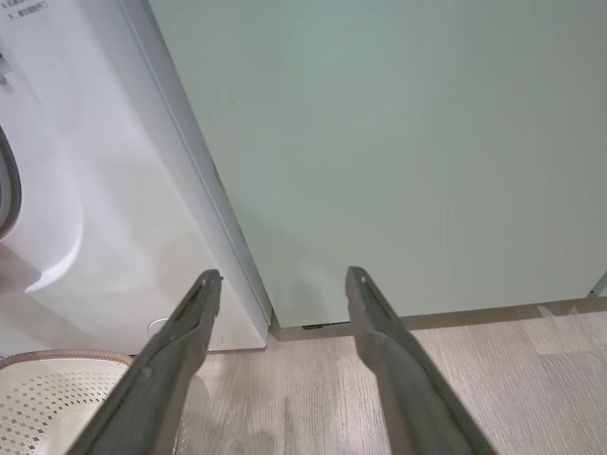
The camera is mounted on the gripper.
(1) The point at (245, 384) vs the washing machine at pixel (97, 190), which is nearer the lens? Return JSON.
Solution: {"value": "washing machine at pixel (97, 190)"}
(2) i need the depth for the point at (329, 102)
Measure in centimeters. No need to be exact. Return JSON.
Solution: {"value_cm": 22}
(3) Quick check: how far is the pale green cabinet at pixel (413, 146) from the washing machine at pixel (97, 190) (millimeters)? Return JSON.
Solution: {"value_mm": 273}
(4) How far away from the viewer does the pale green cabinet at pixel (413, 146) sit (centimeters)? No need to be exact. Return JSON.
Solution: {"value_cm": 25}
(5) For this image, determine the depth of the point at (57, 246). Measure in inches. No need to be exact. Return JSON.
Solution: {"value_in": 13}
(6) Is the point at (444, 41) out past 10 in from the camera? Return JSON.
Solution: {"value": false}
